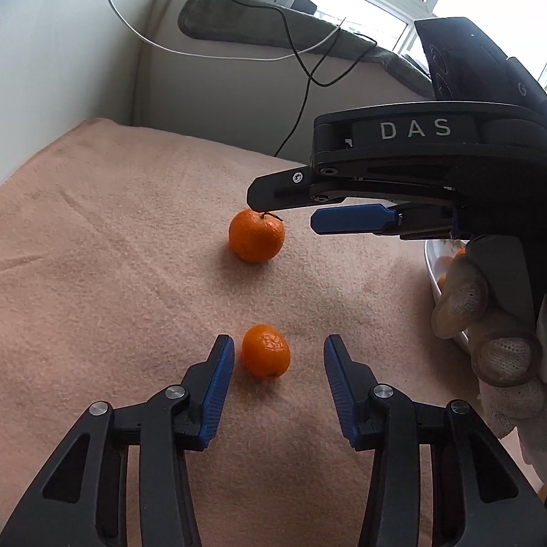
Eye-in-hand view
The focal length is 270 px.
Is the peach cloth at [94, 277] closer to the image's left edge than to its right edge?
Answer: Yes
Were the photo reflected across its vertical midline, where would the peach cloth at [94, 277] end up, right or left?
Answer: Right
